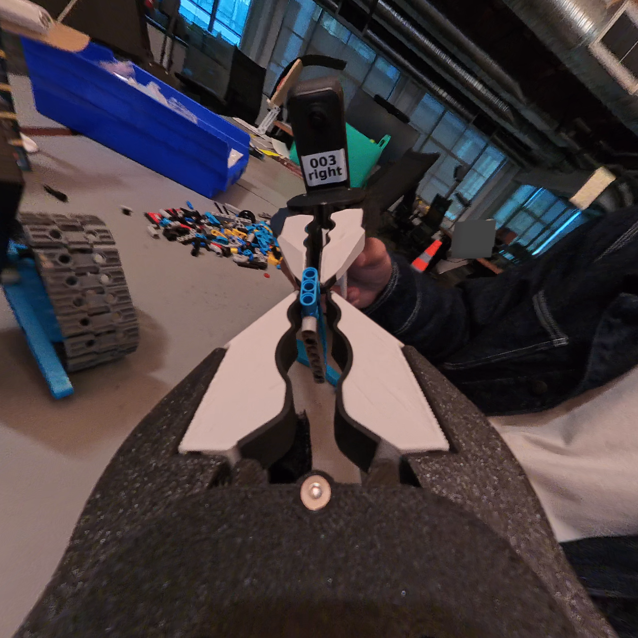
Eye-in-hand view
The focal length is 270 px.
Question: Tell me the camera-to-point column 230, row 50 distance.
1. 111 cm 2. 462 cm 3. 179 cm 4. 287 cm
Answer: 2.

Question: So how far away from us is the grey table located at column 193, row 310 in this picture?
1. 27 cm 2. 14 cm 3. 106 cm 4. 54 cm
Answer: 1.

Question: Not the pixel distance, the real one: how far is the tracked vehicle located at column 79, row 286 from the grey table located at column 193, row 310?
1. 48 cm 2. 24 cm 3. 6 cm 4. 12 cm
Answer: 4.

